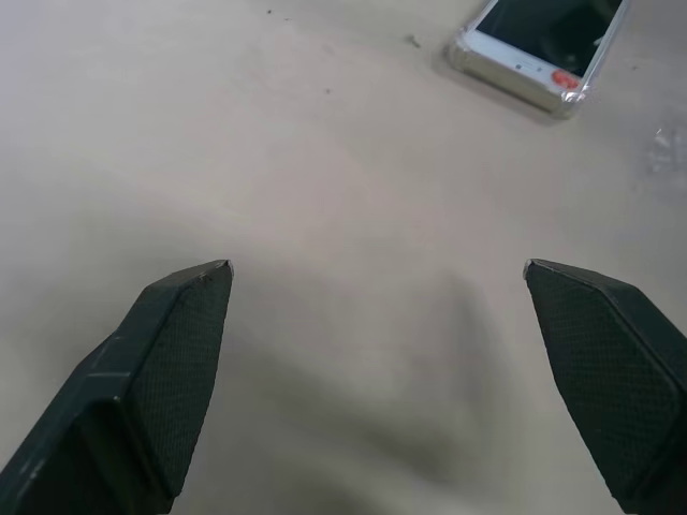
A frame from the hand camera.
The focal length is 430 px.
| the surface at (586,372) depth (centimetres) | 8 |
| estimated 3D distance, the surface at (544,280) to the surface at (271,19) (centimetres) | 16 |
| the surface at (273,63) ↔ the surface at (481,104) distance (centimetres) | 8 |
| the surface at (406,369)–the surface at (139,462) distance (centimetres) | 7 |
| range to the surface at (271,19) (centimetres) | 18 |
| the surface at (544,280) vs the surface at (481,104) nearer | surface at (544,280) |
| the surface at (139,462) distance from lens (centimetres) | 6 |
